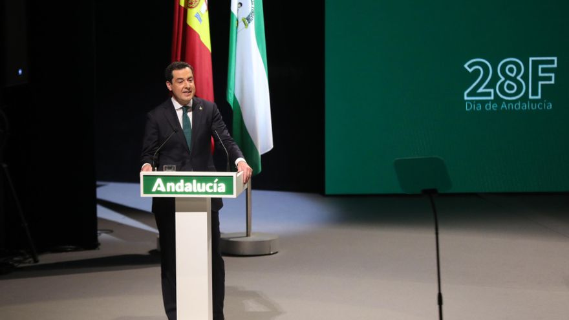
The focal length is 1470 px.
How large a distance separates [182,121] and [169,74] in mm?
274

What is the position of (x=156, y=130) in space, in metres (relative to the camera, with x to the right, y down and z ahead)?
(-0.62, -0.14, 7.09)

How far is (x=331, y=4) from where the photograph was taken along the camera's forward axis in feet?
56.2

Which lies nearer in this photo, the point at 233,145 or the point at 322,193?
the point at 233,145

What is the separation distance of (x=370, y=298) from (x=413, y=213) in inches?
262

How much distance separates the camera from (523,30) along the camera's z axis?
17250 mm

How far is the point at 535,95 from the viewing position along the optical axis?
17453 millimetres

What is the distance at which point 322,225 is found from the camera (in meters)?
14.3

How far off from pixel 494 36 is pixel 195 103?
10633 mm

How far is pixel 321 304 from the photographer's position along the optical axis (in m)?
8.68

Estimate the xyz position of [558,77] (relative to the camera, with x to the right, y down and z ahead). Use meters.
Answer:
(3.25, -0.97, 17.42)

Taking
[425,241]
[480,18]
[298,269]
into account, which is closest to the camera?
[298,269]

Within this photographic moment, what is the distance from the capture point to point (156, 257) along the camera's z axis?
11.5 meters

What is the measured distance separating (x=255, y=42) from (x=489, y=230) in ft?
10.7

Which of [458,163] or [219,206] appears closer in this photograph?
[219,206]

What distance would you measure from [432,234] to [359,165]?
15.3 ft

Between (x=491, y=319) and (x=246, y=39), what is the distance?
4071mm

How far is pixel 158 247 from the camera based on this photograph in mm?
12031

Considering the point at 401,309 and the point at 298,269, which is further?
the point at 298,269

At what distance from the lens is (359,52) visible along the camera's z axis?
17.3 metres

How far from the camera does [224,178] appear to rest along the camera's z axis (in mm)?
5816

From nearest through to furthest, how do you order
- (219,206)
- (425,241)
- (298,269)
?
(219,206)
(298,269)
(425,241)

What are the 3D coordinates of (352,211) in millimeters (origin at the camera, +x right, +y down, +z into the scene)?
(733, 555, 15937)
